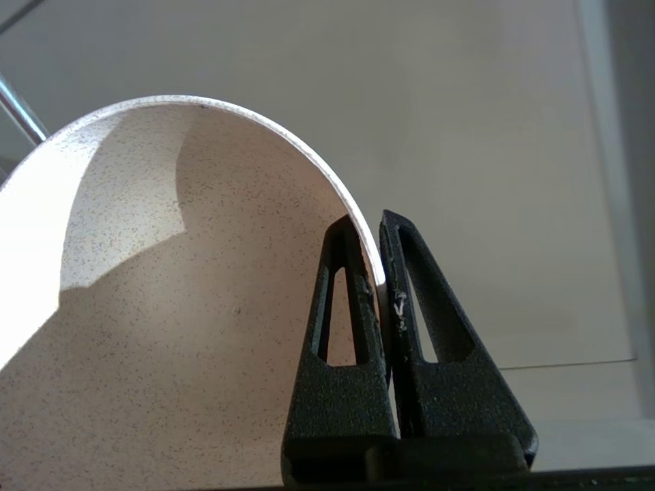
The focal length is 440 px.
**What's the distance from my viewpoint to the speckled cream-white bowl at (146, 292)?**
19.0 cm

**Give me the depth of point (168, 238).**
18.8 cm

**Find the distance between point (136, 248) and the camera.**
18.6 cm

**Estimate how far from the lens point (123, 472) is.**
16.5 cm

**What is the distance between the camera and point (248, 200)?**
17.3 cm

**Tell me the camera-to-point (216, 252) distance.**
18.8 cm

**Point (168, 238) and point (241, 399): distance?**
7.3 cm

